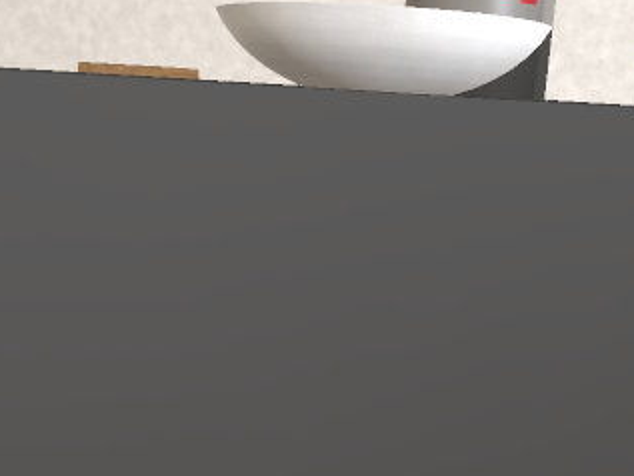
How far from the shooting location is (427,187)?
1.138ft

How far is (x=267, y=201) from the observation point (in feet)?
1.03

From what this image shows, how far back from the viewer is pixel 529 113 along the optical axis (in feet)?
1.20

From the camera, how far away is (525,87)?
1.715ft

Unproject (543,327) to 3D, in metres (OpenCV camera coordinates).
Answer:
(0.098, 0.039, 0.390)

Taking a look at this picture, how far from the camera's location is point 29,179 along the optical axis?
0.900 feet

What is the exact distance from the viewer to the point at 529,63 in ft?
1.71

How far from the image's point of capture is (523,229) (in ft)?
1.23

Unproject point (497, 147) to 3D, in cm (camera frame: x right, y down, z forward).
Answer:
(7.1, -3.6, 36.0)

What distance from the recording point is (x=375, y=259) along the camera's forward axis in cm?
34.1

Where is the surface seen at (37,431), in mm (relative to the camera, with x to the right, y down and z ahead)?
(-90, 62, 288)

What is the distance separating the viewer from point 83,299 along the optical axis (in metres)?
0.29
